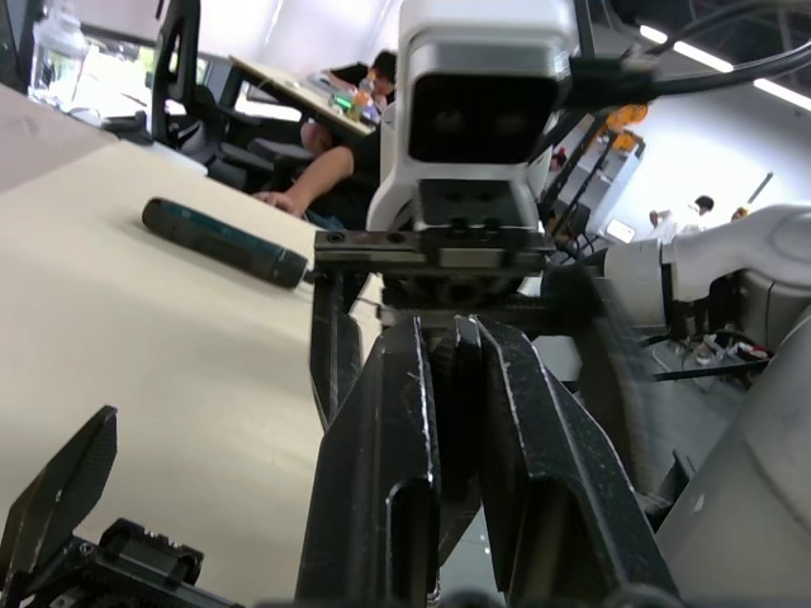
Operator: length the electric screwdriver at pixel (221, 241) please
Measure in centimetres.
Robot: About 16.9 cm.
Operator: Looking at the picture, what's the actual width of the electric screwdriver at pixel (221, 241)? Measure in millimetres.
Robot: Around 36 mm across.
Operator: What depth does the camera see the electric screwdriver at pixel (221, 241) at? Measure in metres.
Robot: Roughly 0.501 m from the viewpoint.
